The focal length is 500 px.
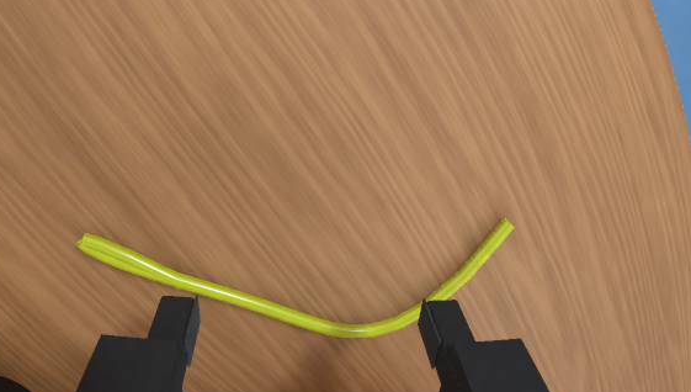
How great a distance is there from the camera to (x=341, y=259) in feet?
0.71

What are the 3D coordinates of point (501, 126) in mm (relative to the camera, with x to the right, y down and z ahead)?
(67, -29, 203)

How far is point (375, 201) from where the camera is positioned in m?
0.21

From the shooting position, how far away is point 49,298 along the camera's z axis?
0.20 metres

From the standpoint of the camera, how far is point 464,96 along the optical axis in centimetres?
19.5

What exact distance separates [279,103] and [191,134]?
3.6 centimetres

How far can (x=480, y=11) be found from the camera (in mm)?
182

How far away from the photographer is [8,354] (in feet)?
0.71

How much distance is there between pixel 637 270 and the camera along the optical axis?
0.824ft

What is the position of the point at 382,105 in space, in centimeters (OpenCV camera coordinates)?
(1.5, -3.5, 19.1)

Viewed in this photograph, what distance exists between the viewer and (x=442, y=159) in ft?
0.67

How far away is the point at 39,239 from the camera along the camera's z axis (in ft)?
0.63

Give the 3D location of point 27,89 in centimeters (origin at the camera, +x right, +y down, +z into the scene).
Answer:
(-12.6, -4.2, 16.6)
